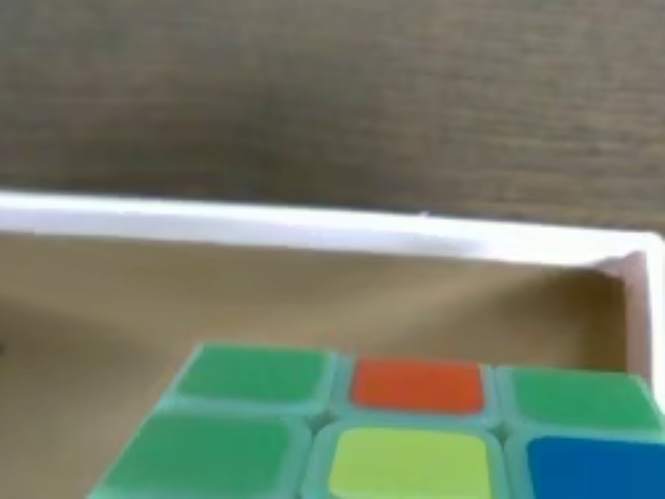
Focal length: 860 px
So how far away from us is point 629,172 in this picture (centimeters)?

24.9 centimeters

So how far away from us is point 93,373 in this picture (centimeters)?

24.4 centimeters

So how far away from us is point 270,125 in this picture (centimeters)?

26.0 centimeters

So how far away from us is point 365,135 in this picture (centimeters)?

25.7 centimeters

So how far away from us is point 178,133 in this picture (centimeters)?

26.1 centimeters

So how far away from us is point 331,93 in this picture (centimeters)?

26.3 centimeters

